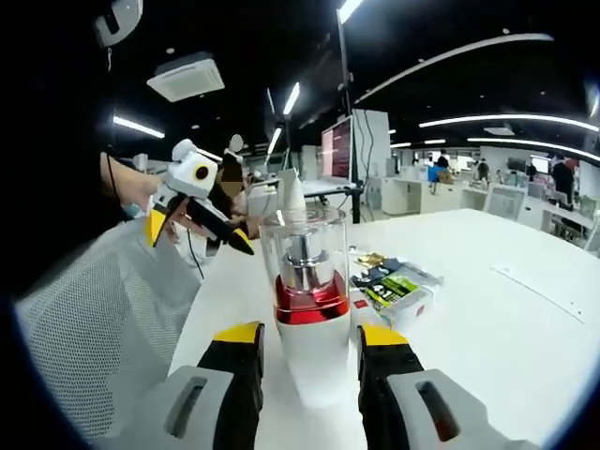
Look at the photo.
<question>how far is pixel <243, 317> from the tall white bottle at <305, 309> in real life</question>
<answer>~218 millimeters</answer>
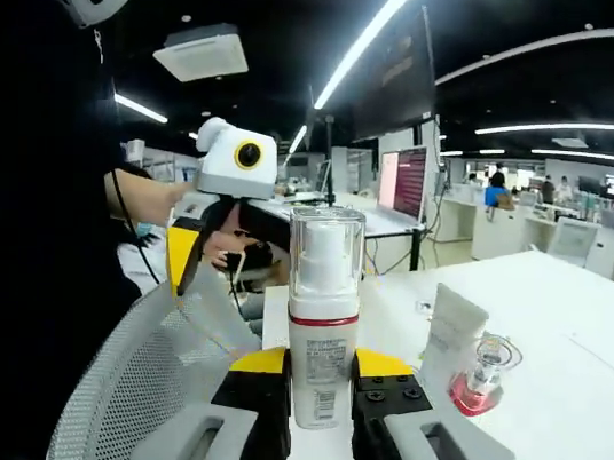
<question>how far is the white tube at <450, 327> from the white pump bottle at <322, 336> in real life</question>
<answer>~129 millimeters</answer>
